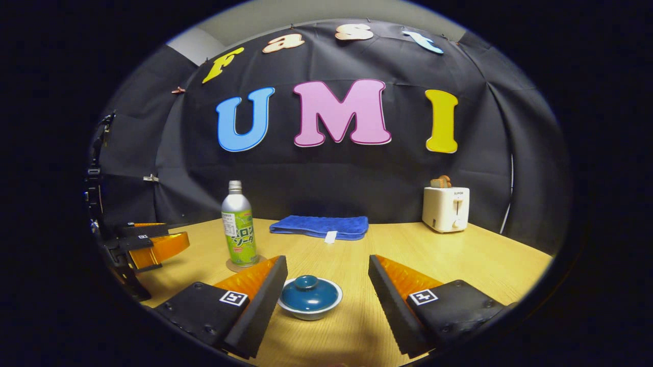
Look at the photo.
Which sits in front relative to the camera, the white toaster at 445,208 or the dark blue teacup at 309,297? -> the dark blue teacup
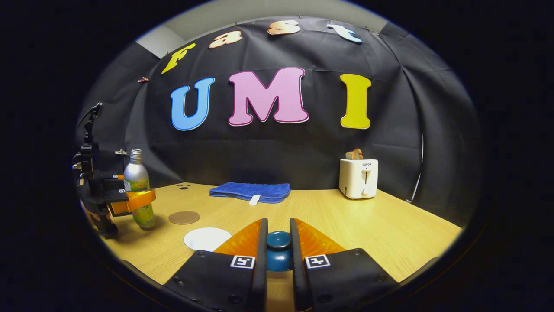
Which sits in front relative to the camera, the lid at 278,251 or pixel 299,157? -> the lid at 278,251
